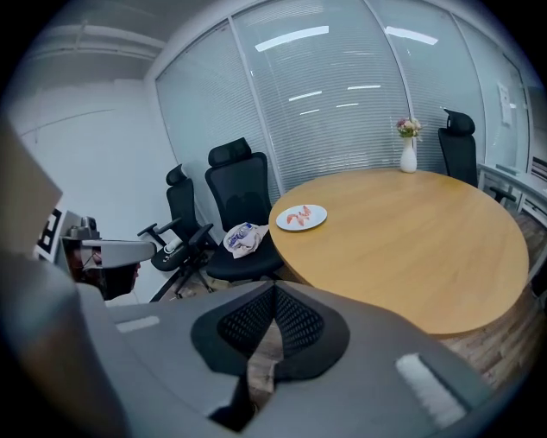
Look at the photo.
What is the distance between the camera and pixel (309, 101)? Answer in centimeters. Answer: 66.2 cm
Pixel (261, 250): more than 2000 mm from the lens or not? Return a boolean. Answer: false
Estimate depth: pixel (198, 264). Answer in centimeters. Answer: 123.6 cm
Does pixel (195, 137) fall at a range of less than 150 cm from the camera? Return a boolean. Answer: true
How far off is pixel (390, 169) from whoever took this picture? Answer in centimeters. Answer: 62.2 cm
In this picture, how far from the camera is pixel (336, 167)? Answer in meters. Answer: 0.832 m
